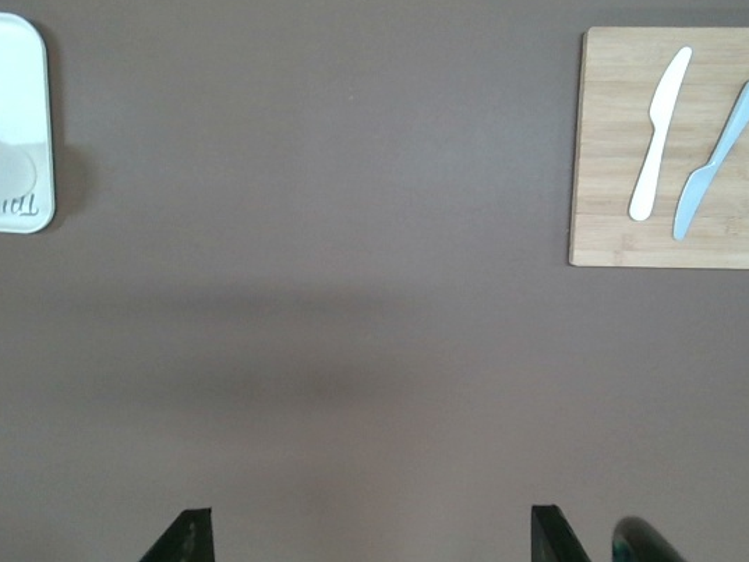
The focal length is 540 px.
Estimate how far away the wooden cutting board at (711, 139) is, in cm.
54.5
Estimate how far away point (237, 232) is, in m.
0.589
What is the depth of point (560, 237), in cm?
58.5
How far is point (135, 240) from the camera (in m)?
0.593
